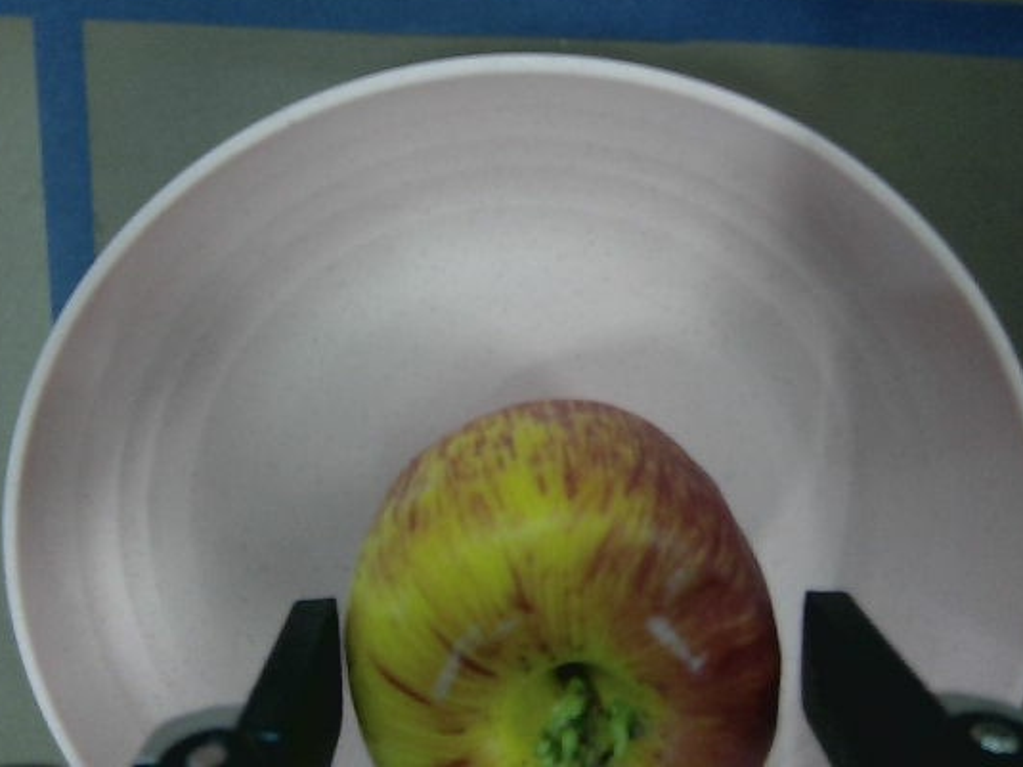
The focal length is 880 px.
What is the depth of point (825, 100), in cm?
17.2
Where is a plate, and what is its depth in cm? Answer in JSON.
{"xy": [442, 241], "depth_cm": 17.4}
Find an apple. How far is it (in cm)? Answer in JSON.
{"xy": [561, 605], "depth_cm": 11.6}
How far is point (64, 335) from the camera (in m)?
0.16
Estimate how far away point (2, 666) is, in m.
0.21
